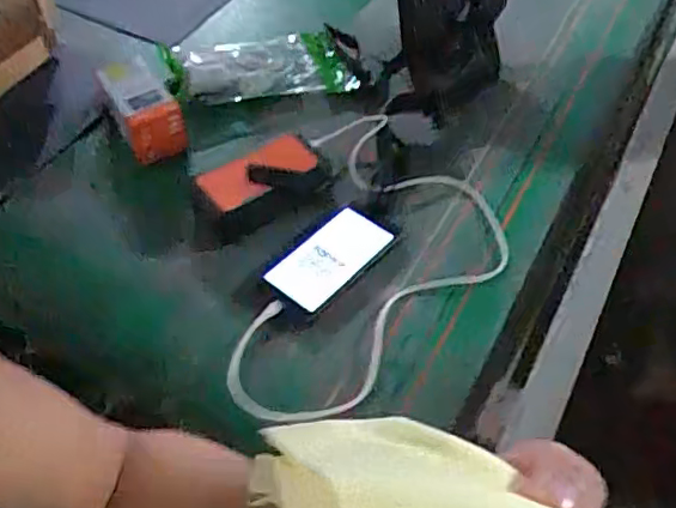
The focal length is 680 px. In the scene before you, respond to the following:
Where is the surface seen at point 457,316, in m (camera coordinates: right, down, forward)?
(0.122, 0.064, 0.698)

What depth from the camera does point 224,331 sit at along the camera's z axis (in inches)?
26.04

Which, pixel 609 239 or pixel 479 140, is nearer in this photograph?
pixel 609 239

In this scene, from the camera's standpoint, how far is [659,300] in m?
1.576

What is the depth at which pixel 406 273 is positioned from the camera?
27.83 inches

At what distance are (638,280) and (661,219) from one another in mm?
177

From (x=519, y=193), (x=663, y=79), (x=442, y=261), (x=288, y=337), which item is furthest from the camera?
(x=663, y=79)

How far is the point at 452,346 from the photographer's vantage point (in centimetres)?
70.0

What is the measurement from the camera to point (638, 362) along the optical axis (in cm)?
164.6

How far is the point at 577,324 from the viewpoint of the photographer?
718mm

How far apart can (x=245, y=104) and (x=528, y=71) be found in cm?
41.7

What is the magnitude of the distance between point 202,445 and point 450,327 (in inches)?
13.96

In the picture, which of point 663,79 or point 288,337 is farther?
point 663,79

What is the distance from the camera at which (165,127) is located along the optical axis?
0.776m

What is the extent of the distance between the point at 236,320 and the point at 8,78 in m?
0.547

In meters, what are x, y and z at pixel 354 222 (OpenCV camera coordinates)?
(0.018, -0.034, 0.738)

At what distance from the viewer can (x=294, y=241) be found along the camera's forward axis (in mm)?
735

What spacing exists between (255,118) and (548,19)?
617 mm

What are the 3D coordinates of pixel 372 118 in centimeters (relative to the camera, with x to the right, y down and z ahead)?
(4.1, -16.4, 82.1)

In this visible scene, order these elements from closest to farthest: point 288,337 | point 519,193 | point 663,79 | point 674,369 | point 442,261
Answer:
point 288,337 → point 442,261 → point 519,193 → point 663,79 → point 674,369

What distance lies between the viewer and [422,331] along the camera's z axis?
697 millimetres

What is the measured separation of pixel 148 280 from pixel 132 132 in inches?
7.74
